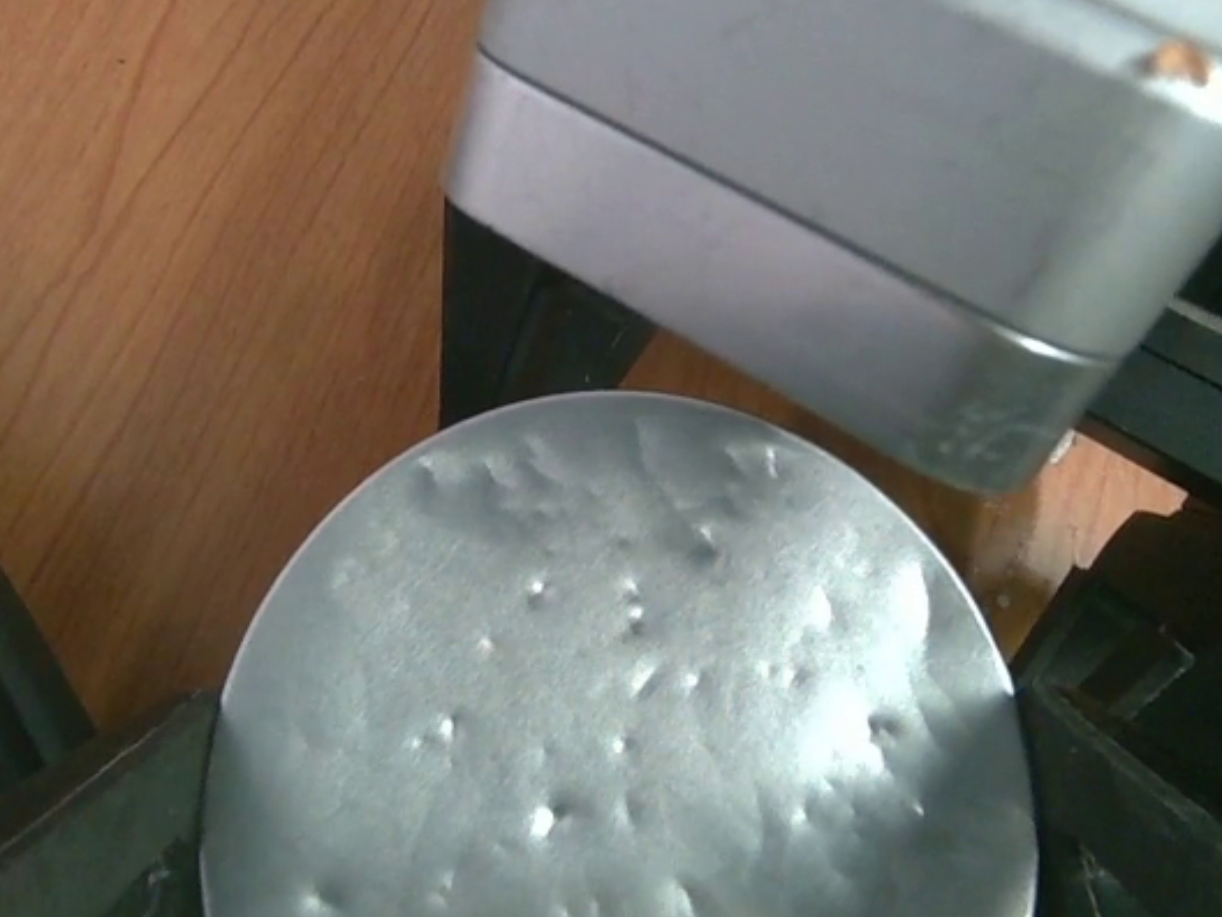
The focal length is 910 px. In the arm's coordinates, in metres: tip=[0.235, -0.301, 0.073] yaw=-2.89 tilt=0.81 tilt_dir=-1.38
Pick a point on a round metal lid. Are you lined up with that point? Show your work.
Round metal lid: pixel (614, 691)
Going straight down, the gripper lands at: (620, 750)
Gap right in the picture ~ -0.001 m
Gap up in the picture ~ 0.005 m
Picture right, in the arm's axes = (cos(yaw), sin(yaw)) = (cos(-2.89), sin(-2.89)) = (-0.969, -0.249)
Picture up, in the arm's axes = (-sin(yaw), cos(yaw)) = (0.249, -0.969)
Move = gap right * picture right + gap up * picture up = -0.001 * (-0.969, -0.249) + 0.005 * (0.249, -0.969) = (0.002, -0.005) m
Target = tip + move = (0.235, -0.301) + (0.002, -0.005) = (0.237, -0.306) m
Distance to move = sqrt(0.002**2 + (-0.005)**2) = 0.005 m
Lined up (within 0.02 m)? 0.005 < 0.02, so yes
